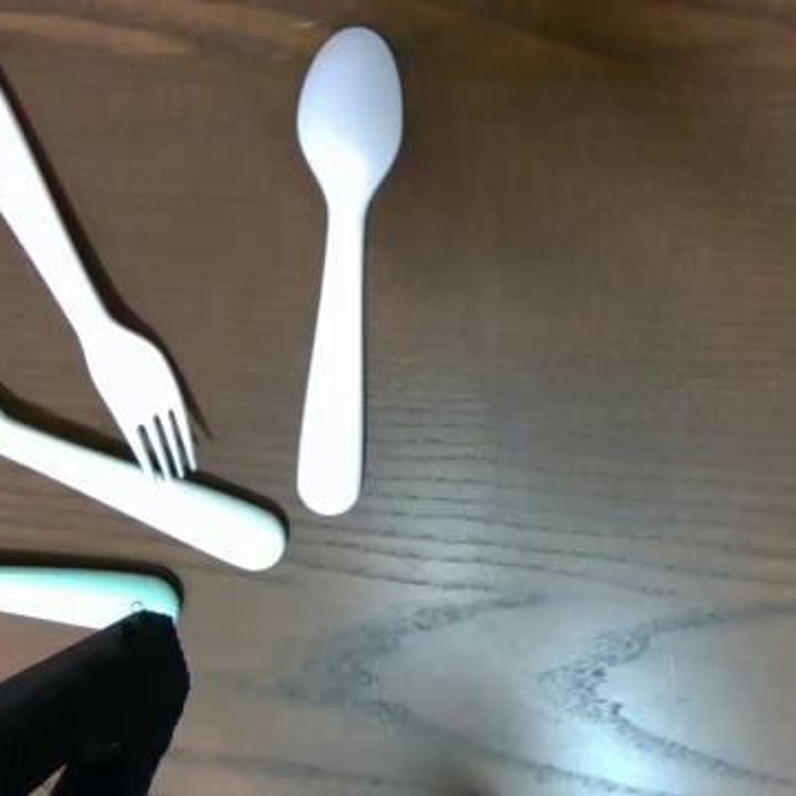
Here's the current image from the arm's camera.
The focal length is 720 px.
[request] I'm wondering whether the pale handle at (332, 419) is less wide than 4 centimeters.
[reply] yes
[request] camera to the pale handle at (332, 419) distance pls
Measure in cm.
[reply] 24.7 centimeters
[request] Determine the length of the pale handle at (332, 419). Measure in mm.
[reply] 103 millimeters
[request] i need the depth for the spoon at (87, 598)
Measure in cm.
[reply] 25.3 centimeters
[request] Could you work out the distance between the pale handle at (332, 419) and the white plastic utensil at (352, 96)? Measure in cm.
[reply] 10.5 centimeters
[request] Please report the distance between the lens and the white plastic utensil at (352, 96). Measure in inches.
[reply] 8.9 inches
